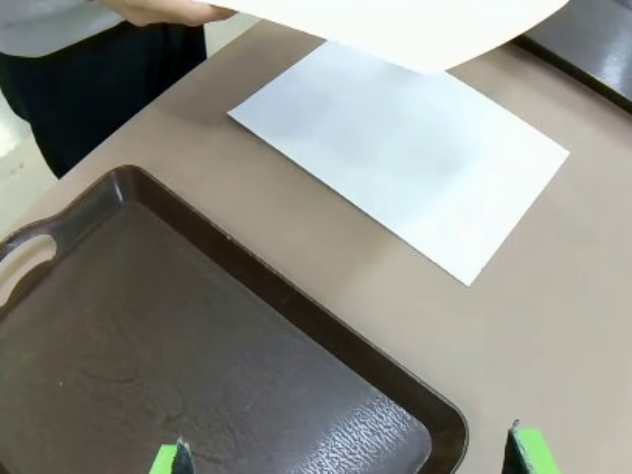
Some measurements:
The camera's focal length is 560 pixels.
Query: Estimate depth: pixel (x=331, y=359). Use cm. Return JSON.
Result: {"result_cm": 43.4}
Query: Tell me how far into the scene pixel (x=370, y=252) sits, measured from the camera. Use cm. Return JSON.
Result: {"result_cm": 48.8}
Query: What's the range from the camera to pixel (x=58, y=149)? Use cm. Return JSON.
Result: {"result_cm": 78.5}
Query: Which is closer to the camera if you compare pixel (x=449, y=129) and pixel (x=53, y=149)? Return JSON.
Result: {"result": "pixel (x=449, y=129)"}
